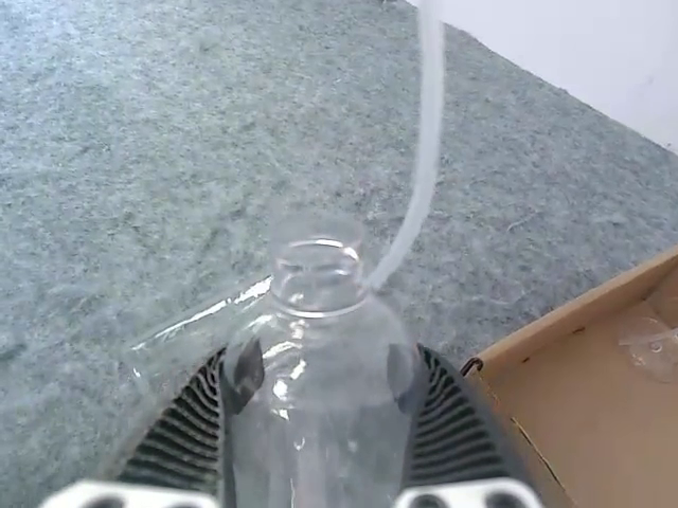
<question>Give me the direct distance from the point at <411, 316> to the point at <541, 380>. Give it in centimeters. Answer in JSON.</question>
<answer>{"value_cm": 7.2}</answer>
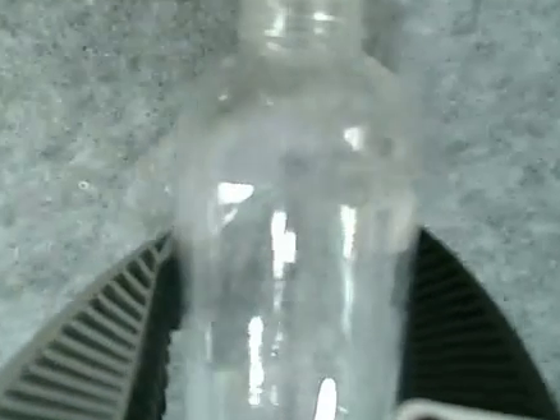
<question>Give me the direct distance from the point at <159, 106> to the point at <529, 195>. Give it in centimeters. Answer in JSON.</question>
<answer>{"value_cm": 9.3}</answer>
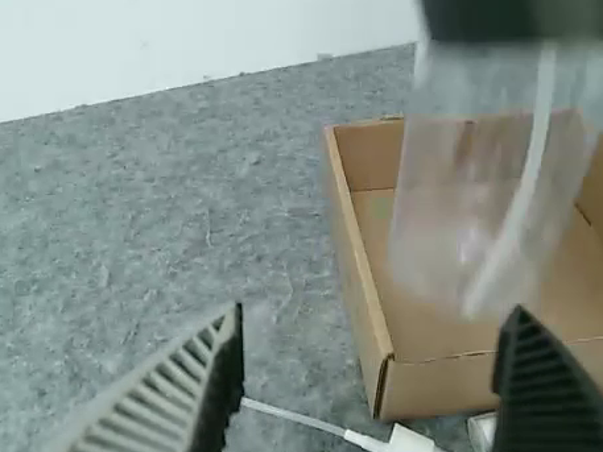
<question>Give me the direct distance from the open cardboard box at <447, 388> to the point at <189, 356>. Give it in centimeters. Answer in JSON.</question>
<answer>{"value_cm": 18.4}</answer>
